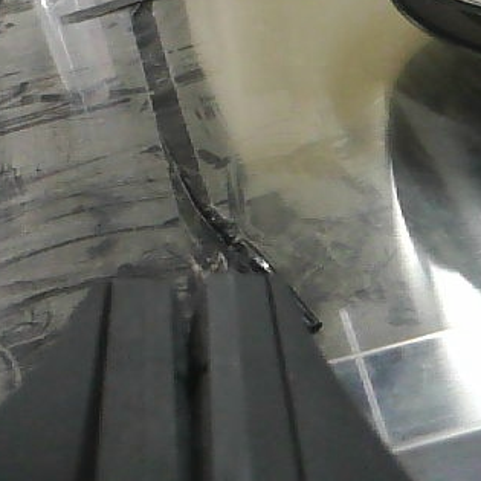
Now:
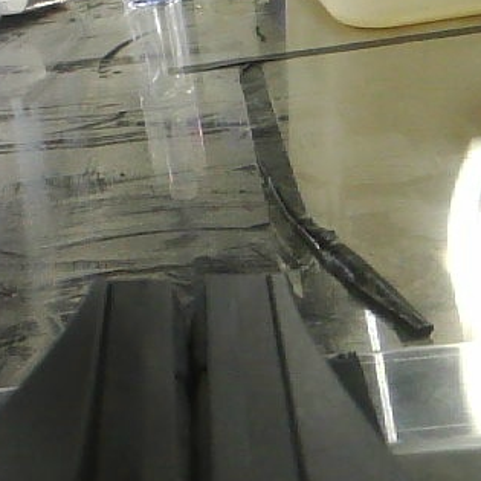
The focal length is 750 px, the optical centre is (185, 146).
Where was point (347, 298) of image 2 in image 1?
hidden
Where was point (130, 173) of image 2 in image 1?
[45, 166]
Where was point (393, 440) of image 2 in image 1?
hidden
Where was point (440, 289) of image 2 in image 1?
[327, 277]
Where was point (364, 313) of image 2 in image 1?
hidden
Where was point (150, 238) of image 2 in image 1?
[75, 247]
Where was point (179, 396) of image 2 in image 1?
on the gripper
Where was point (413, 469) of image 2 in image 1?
out of view
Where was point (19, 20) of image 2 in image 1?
out of view
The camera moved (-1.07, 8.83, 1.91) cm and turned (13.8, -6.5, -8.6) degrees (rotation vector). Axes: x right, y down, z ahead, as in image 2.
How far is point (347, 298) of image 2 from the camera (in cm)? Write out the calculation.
Same point in image 1: hidden, so can't triangulate
Depth ≈ 26.8 cm
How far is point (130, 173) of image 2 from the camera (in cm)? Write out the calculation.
Same point in image 1: (45, 166)
Lens distortion: small
With the camera's turn undone = (45, 166) rotated by (-13.8, 6.5, 8.6) degrees = (113, 334)
Parallax in y = 334 − 173 = 161 px
Pixels from centre = 334 − 146 = 188 px
Depth = (focal length × move down − pixels from centre × move ahead) ÷ parallax = (750 × 8.83 − 188 × 1.91) ÷ 161 = (6622.5 − 359.08) ÷ 161 = 6263.42 ÷ 161 = 38.9 cm
